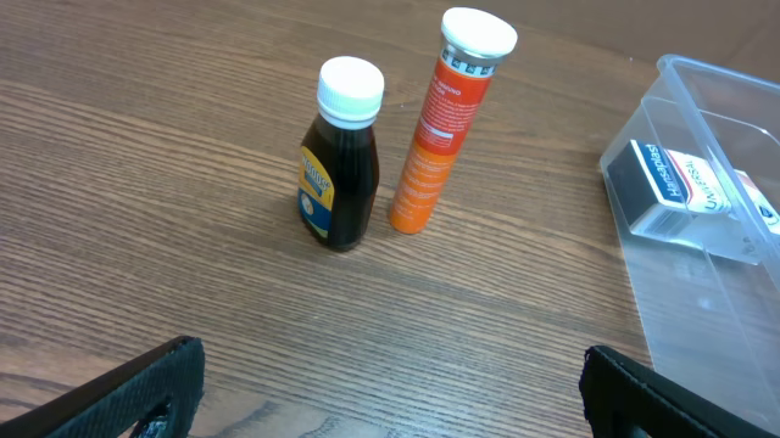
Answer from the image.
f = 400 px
> Is the robot's tool lined up with the dark bottle located at [339, 163], allowing 0.04 metres of error?
Yes
> how much do i slide the jaws over and up or down so they're lined up on the white cap located at [350, 89]
Answer in m. Leave out the unit. Positive means left and up.
(+0.017, +0.048)
> Tell me whether the container located at [700, 250] is left or right of the end effector.
right
